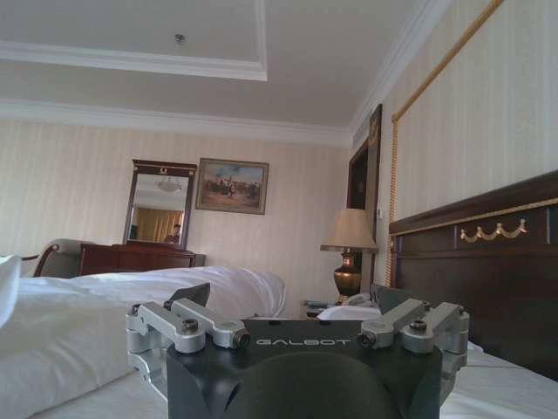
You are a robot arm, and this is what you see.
Find the depth of pixel (19, 388).
The depth is 0.5 meters.
Let me check the distance from pixel (92, 335) to pixel (407, 99).
I'd say 2.1 meters.
Say which is more distant from the camera: pixel (479, 122) or pixel (207, 69).
Farther: pixel (207, 69)
In the actual world, pixel (506, 91) is how far from pixel (207, 69)?
About 2.4 meters apart.
